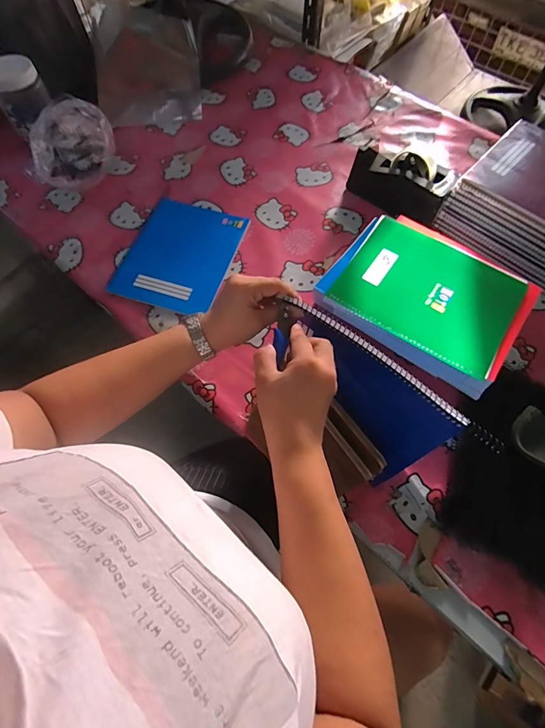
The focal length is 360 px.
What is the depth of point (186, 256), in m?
0.704
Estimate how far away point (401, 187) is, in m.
0.669
